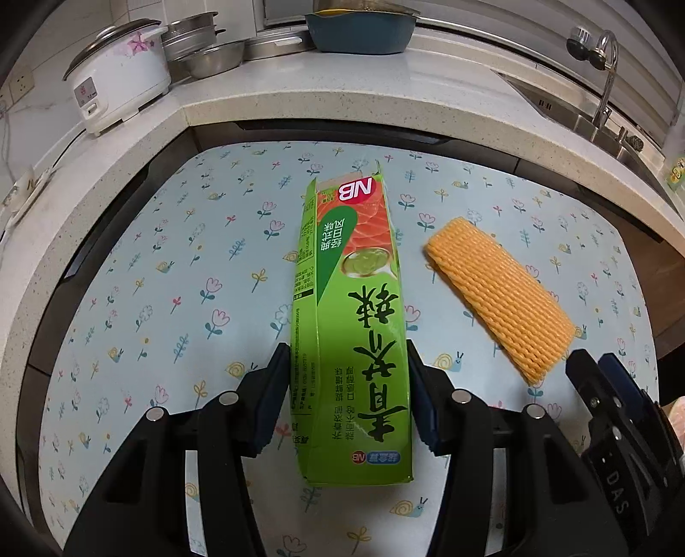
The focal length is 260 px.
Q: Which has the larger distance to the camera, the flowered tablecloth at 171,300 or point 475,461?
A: flowered tablecloth at 171,300
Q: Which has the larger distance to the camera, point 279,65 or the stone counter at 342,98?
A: point 279,65
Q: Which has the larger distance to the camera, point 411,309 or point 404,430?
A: point 411,309
